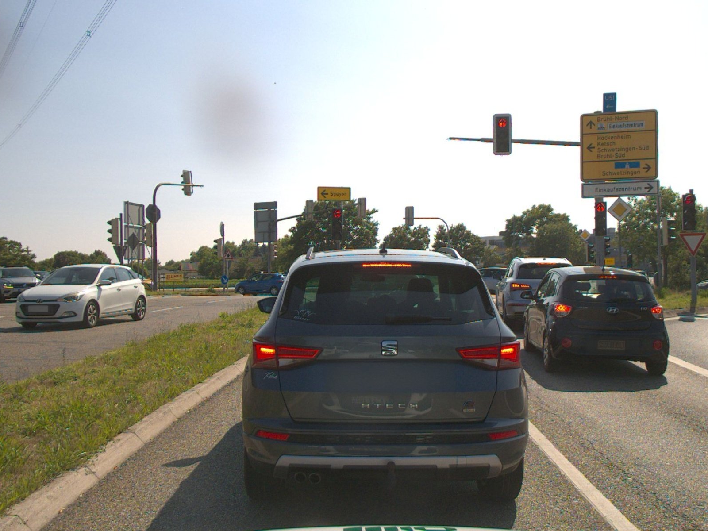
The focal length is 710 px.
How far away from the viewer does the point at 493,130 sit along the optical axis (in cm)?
2479

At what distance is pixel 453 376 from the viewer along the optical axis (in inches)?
159

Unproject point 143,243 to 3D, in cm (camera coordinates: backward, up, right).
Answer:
(-3565, 103, -1046)

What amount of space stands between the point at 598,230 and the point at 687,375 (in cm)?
4049

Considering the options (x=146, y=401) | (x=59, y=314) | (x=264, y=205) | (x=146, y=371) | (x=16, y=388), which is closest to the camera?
(x=146, y=401)

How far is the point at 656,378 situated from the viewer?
9743mm

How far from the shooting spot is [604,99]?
24.5 meters

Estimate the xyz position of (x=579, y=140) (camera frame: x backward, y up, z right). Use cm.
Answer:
(-2473, 415, 782)

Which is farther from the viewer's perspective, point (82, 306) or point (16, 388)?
point (82, 306)

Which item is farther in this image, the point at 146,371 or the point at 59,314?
the point at 59,314

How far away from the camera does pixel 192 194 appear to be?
40878 mm

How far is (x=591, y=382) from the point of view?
9.30 metres

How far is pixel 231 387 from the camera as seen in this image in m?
8.81

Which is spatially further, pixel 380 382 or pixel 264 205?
pixel 264 205

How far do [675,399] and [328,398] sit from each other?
5.75 meters

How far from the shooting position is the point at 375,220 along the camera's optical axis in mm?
71284

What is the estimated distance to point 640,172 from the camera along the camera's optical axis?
24.0m

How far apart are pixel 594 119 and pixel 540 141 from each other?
1917 mm

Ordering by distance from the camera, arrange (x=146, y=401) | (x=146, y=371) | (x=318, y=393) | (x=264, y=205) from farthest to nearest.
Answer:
(x=264, y=205) → (x=146, y=371) → (x=146, y=401) → (x=318, y=393)

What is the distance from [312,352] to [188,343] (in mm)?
8284

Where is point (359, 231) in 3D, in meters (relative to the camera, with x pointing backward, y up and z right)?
(-68.04, 3.11, 0.47)

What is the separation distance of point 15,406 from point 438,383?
182 inches

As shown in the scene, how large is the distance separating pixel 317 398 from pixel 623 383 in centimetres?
639
